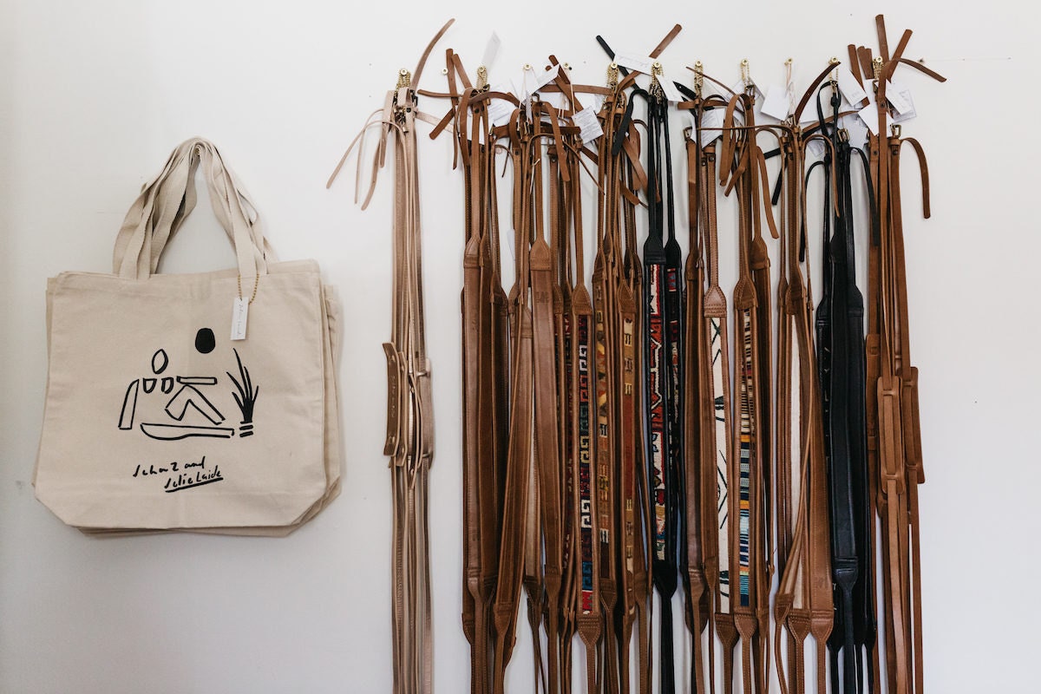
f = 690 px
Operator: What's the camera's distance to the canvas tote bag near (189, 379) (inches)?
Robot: 37.5 inches.
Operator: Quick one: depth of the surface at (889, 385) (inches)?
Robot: Approximately 37.1 inches.
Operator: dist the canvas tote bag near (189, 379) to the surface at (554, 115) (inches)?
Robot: About 24.6 inches apart.
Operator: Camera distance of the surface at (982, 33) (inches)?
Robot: Close to 38.7 inches.
